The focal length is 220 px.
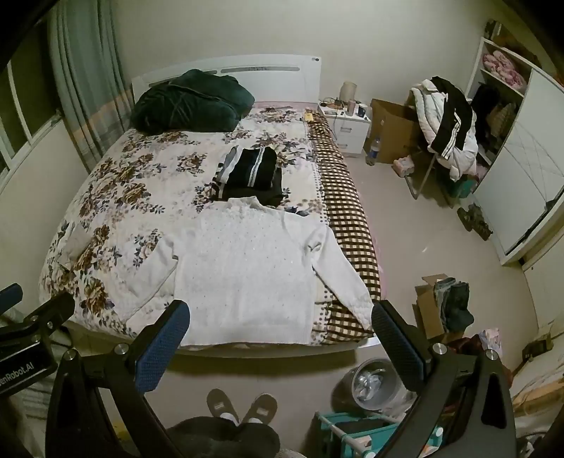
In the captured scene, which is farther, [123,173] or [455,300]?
[123,173]

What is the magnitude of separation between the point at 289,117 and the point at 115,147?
1400 mm

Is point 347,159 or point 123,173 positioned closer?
point 123,173

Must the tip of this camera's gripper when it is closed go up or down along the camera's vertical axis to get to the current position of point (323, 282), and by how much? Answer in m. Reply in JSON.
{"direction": "down", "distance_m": 0.109}

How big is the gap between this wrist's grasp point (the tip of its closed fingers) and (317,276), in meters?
0.623

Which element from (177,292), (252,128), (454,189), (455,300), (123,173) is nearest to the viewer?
(177,292)

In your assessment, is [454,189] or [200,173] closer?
[200,173]

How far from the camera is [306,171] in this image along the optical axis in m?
1.050

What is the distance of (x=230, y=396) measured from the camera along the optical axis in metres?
0.842

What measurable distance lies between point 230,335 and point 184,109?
1.435 meters

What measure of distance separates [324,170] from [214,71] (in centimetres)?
143.4

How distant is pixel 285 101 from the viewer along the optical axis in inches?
66.84

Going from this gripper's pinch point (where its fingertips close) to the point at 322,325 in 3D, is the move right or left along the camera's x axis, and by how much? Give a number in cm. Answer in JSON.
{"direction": "right", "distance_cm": 14.3}

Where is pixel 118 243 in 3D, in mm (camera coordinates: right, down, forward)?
(-715, 20, 776)

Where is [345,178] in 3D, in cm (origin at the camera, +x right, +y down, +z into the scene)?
(34.2, -31.1, 103.7)

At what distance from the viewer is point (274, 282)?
2.341ft

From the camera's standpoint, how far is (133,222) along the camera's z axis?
2.762 feet

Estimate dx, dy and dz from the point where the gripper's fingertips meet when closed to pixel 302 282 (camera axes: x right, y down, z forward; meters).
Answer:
(0.077, 0.106, 0.585)

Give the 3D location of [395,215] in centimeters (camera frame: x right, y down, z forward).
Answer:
(95.8, -20.0, 158.6)

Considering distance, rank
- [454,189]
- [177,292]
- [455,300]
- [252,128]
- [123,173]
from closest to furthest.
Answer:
[177,292] < [455,300] < [123,173] < [252,128] < [454,189]

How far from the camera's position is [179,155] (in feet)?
3.732

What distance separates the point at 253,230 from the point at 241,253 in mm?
107

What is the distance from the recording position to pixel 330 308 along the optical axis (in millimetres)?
692

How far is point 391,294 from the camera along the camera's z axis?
1.195m

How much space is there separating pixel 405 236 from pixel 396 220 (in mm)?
160

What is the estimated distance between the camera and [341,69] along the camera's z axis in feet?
4.831

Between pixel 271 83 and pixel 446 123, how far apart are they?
4.955 feet
